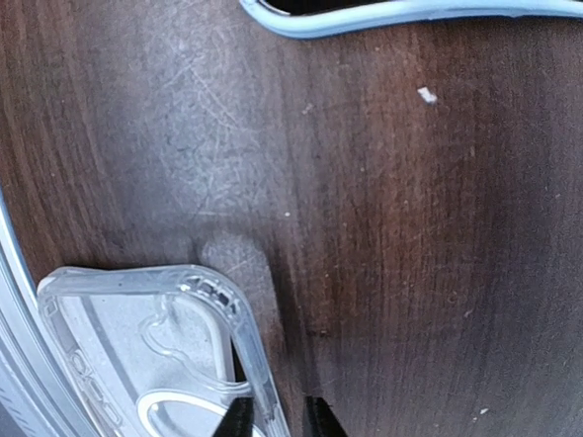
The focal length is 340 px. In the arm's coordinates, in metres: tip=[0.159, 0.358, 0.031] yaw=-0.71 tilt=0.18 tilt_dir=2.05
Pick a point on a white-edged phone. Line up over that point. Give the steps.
White-edged phone: pixel (296, 19)
Spot straight below the gripper: (286, 373)
Gap right in the picture ~ 0.005 m
Gap up in the picture ~ 0.105 m
Picture right, in the arm's axes = (cos(yaw), sin(yaw)) = (cos(-0.71), sin(-0.71)) = (0.758, -0.652)
Picture up, in the arm's axes = (-sin(yaw), cos(yaw)) = (0.652, 0.758)
Move = gap right * picture right + gap up * picture up = 0.005 * (0.758, -0.652) + 0.105 * (0.652, 0.758) = (0.072, 0.076) m
New position = tip + move = (0.159, 0.358) + (0.072, 0.076) = (0.231, 0.434) m
Distance to move = sqrt(0.072**2 + 0.076**2) = 0.105 m
Lined up to begin with (within 0.02 m)? 0.105 >= 0.02, so no
